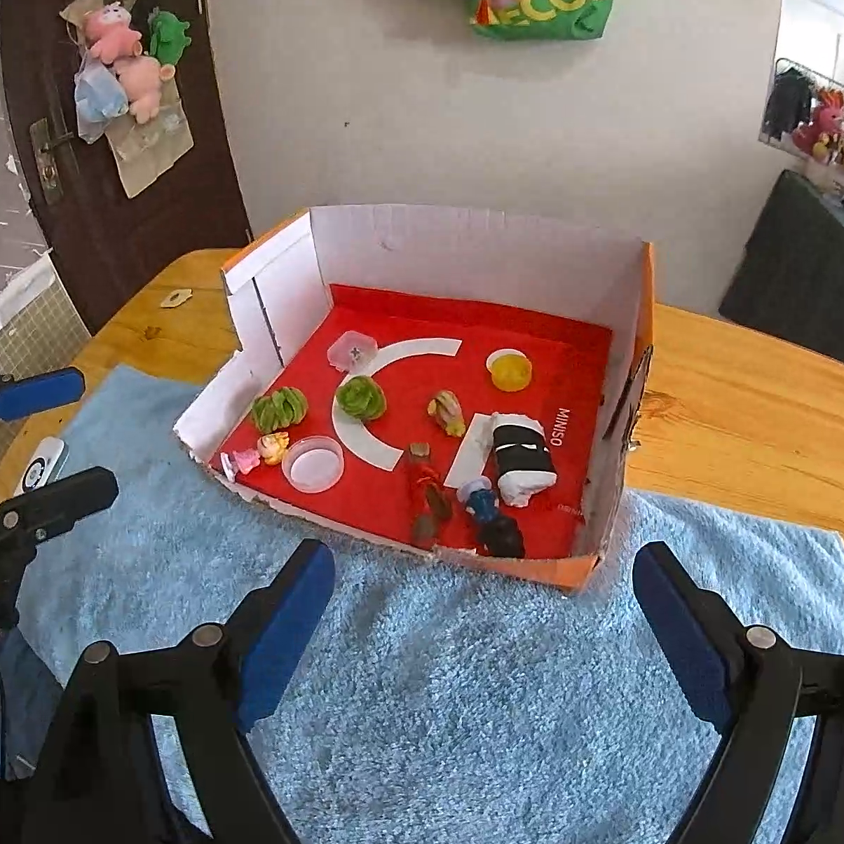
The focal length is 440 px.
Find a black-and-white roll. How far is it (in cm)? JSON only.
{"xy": [525, 465], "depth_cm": 24.6}
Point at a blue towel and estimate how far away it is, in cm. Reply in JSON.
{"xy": [467, 730], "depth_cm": 18.2}
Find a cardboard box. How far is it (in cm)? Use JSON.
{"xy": [575, 272], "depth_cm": 28.3}
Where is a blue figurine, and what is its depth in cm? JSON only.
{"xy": [498, 531], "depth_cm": 23.0}
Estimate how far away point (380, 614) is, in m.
0.224
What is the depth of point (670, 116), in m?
0.792
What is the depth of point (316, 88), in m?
0.826
